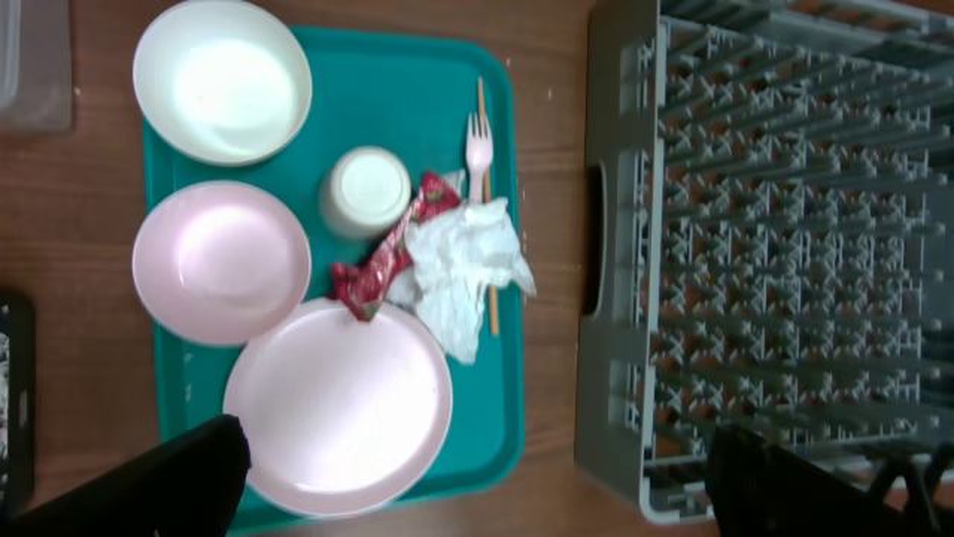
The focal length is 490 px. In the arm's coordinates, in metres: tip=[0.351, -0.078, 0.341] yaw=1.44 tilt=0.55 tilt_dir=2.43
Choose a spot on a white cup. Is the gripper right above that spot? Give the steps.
White cup: pixel (365, 188)
Going straight down, the gripper lands at: (355, 309)
Offset right in the picture ≈ 0.003 m
Offset up in the picture ≈ 0.089 m
Picture right, in the arm's axes = (cos(yaw), sin(yaw)) = (cos(1.44), sin(1.44)) = (0.130, 0.991)
Picture up, in the arm's axes = (-sin(yaw), cos(yaw)) = (-0.991, 0.130)
Move = offset right × picture right + offset up × picture up = 0.003 × (0.130, 0.991) + 0.089 × (-0.991, 0.130) = (-0.088, 0.015) m
Target = tip + move = (0.351, -0.078) + (-0.088, 0.015) = (0.263, -0.063) m
Length of the move = √((-0.088)² + 0.015²) = 0.089 m
Lined up (within 0.02 m)? 0.089 ≥ 0.02, so no
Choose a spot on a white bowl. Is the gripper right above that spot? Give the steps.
White bowl: pixel (219, 64)
Going straight down, the gripper lands at: (355, 309)
Offset right in the picture ≈ -0.105 m
Offset up in the picture ≈ 0.194 m
Picture right, in the arm's axes = (cos(yaw), sin(yaw)) = (cos(1.44), sin(1.44)) = (0.130, 0.991)
Picture up, in the arm's axes = (-sin(yaw), cos(yaw)) = (-0.991, 0.130)
Move = offset right × picture right + offset up × picture up = -0.105 × (0.130, 0.991) + 0.194 × (-0.991, 0.130) = (-0.206, -0.079) m
Target = tip + move = (0.351, -0.078) + (-0.206, -0.079) = (0.145, -0.157) m
Length of the move = √((-0.206)² + (-0.079)²) = 0.221 m
Lined up (within 0.02 m)? 0.221 ≥ 0.02, so no
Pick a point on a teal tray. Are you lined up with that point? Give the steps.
Teal tray: pixel (395, 82)
Going straight down, the gripper lands at: (355, 309)
Offset right in the picture ≈ 0.035 m
Offset up in the picture ≈ 0.198 m
Picture right, in the arm's axes = (cos(yaw), sin(yaw)) = (cos(1.44), sin(1.44)) = (0.130, 0.991)
Picture up, in the arm's axes = (-sin(yaw), cos(yaw)) = (-0.991, 0.130)
Move = offset right × picture right + offset up × picture up = 0.035 × (0.130, 0.991) + 0.198 × (-0.991, 0.130) = (-0.192, 0.060) m
Target = tip + move = (0.351, -0.078) + (-0.192, 0.060) = (0.159, -0.018) m
Length of the move = √((-0.192)² + 0.060²) = 0.201 m
Lined up (within 0.02 m)? 0.201 ≥ 0.02, so no
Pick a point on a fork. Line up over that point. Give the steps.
Fork: pixel (479, 126)
Going straight down, the gripper lands at: (355, 309)
Offset right in the picture ≈ 0.112 m
Offset up in the picture ≈ 0.165 m
Picture right, in the arm's axes = (cos(yaw), sin(yaw)) = (cos(1.44), sin(1.44)) = (0.130, 0.991)
Picture up, in the arm's axes = (-sin(yaw), cos(yaw)) = (-0.991, 0.130)
Move = offset right × picture right + offset up × picture up = 0.112 × (0.130, 0.991) + 0.165 × (-0.991, 0.130) = (-0.149, 0.132) m
Target = tip + move = (0.351, -0.078) + (-0.149, 0.132) = (0.202, 0.054) m
Length of the move = √((-0.149)² + 0.132²) = 0.199 m
Lined up before moving (within 0.02 m)? 0.199 ≥ 0.02, so no
